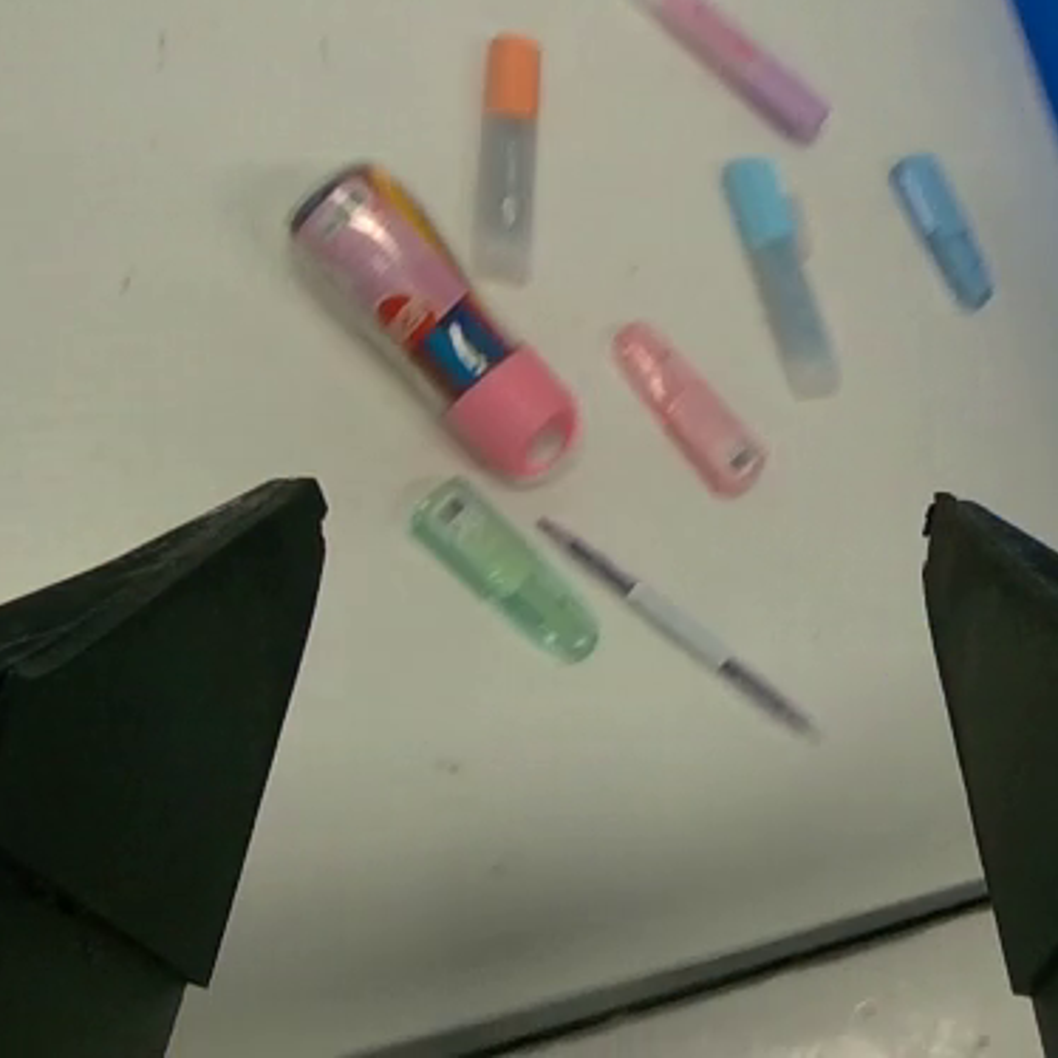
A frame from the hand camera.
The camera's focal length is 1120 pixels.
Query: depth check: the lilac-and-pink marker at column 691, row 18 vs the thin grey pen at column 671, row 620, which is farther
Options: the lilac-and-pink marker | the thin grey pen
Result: the lilac-and-pink marker
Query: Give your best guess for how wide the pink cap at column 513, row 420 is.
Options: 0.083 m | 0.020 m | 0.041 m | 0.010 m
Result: 0.041 m
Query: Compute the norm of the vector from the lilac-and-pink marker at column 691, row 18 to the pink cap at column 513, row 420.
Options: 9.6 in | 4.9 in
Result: 9.6 in
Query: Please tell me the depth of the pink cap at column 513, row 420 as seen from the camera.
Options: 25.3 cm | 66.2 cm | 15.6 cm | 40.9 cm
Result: 40.9 cm
